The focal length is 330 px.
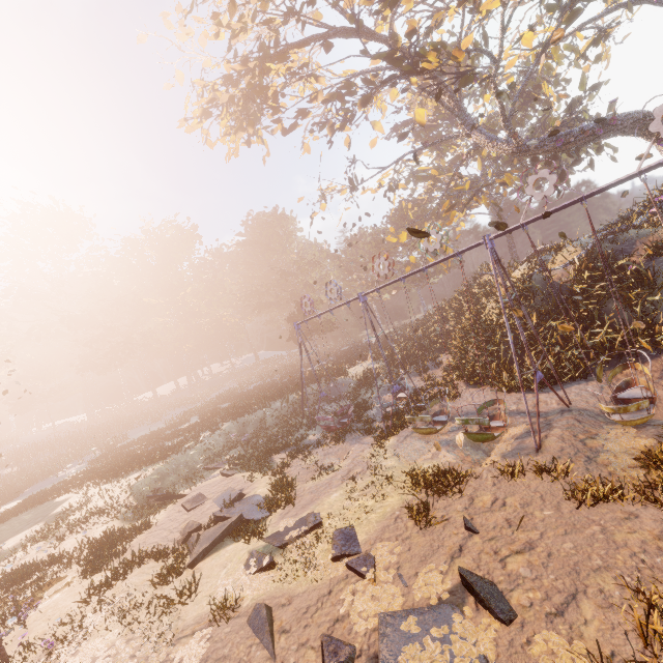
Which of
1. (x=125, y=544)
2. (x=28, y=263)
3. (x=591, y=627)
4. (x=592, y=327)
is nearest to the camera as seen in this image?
(x=591, y=627)

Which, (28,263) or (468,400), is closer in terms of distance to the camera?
(468,400)

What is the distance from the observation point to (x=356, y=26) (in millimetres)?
16672

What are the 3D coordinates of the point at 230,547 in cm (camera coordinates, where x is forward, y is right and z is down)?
(1017, -310, 663)

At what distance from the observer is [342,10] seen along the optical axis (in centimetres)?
1719

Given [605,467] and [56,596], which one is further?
[56,596]

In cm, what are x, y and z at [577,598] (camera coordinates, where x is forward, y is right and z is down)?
(516, 383, 415)

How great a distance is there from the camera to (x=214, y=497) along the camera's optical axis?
1455 centimetres

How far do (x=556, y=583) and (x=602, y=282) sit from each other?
1319 centimetres

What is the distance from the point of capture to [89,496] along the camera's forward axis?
63.6 ft

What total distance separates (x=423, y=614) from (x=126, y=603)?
8.12m

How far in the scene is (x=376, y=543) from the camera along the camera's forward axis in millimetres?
8000

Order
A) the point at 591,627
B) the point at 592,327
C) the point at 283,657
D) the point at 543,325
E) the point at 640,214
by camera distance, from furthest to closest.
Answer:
the point at 640,214 > the point at 543,325 > the point at 592,327 > the point at 283,657 > the point at 591,627

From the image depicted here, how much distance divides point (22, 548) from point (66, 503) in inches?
221

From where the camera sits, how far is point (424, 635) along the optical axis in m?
5.32

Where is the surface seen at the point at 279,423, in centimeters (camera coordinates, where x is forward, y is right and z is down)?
(2402, -379, 664)

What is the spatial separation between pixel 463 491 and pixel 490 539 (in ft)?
5.91

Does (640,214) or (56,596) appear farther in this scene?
(640,214)

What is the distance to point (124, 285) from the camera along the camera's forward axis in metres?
61.3

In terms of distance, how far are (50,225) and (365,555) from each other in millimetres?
71644

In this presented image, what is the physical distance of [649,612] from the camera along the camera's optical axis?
14.7ft

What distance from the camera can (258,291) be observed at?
179ft

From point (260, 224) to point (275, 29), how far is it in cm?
4129
